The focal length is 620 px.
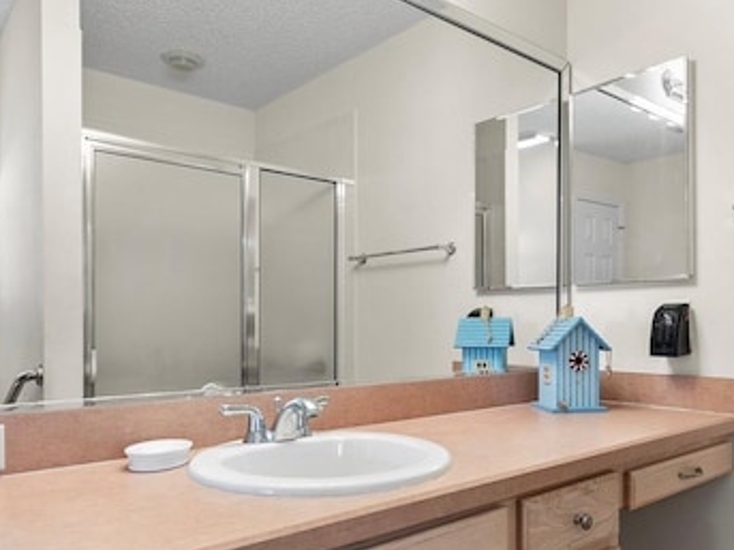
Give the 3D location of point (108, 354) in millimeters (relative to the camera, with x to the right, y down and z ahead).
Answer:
(-505, 160, 1242)

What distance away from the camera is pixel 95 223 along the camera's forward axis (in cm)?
125

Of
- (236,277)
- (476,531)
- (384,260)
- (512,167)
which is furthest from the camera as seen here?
(512,167)

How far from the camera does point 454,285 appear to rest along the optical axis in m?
1.85

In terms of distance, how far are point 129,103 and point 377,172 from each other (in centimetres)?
64

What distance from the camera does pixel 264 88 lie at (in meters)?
1.49

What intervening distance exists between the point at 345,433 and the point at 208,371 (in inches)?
13.2

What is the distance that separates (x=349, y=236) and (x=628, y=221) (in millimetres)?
945

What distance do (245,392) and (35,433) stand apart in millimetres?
415

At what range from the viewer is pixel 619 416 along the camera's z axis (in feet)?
5.50

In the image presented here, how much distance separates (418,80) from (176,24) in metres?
0.70

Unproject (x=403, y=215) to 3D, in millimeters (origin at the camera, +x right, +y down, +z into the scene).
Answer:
(105, -161, 1744)

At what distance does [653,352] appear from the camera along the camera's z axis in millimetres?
1758

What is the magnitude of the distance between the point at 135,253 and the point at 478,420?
3.11 feet

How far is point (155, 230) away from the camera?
131cm

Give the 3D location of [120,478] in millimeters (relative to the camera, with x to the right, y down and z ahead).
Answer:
(-417, 350, 1057)

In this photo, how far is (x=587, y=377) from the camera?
1.78 metres

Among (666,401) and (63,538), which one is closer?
(63,538)

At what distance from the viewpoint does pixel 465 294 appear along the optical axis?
1.87 meters

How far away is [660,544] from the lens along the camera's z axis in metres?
1.81

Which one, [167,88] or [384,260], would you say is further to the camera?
[384,260]

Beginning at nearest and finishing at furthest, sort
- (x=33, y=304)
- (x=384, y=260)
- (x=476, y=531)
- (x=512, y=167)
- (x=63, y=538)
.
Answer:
(x=63, y=538) < (x=476, y=531) < (x=33, y=304) < (x=384, y=260) < (x=512, y=167)

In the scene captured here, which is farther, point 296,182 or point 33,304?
point 296,182
